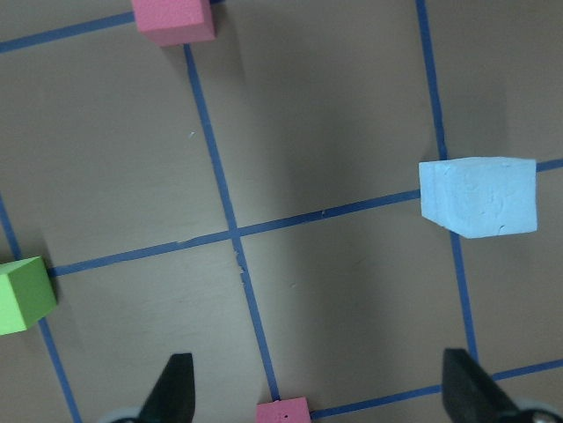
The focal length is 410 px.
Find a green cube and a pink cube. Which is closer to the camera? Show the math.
Green cube: pixel (28, 300), depth: about 42.1 cm
Pink cube: pixel (288, 410), depth: about 47.0 cm
Comparison: 42.1 < 47.0
Closer: green cube
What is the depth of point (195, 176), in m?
0.443
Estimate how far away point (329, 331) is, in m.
0.475
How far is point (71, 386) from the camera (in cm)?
48.4
